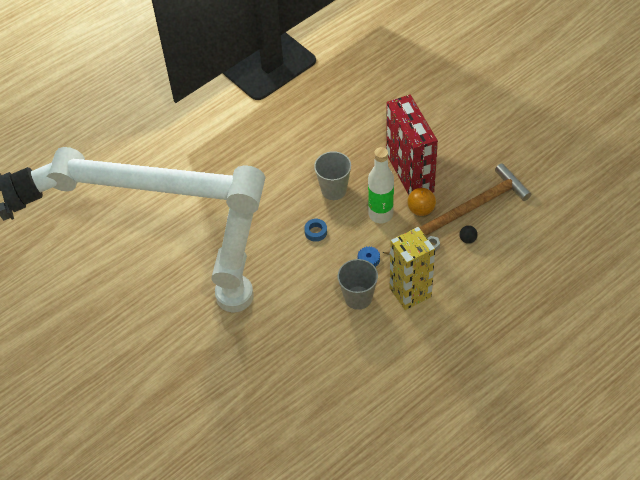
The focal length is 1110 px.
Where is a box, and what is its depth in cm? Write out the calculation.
Position in the image: (411, 268)
Edge pixels: (390, 268), (433, 268)
Apparent size = 433 - 390 = 43 px
Physical size ~ 9.6 cm
Distance from the camera = focal length * physical size / apparent size = 1110 * 9.6 / 43 = 247.8 cm
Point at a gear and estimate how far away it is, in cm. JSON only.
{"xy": [371, 254], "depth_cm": 260.4}
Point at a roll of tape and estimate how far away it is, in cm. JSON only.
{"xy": [315, 235], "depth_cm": 264.0}
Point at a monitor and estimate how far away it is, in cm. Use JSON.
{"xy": [233, 43], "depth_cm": 282.7}
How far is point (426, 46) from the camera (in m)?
3.010
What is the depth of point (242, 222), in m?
2.278
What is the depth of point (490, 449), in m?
2.328
